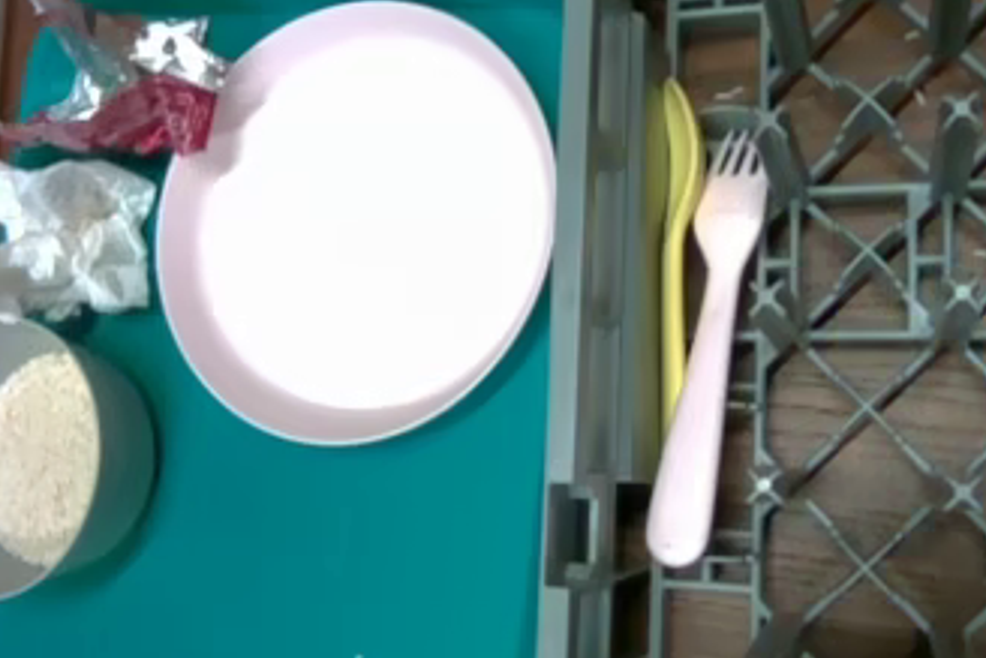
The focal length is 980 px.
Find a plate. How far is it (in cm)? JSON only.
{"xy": [353, 214], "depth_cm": 41.9}
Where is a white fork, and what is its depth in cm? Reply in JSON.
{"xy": [734, 178], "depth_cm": 34.0}
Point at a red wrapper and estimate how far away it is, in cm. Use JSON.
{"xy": [154, 115], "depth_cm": 41.7}
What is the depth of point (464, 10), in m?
0.422
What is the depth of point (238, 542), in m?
0.424
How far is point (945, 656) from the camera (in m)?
0.323
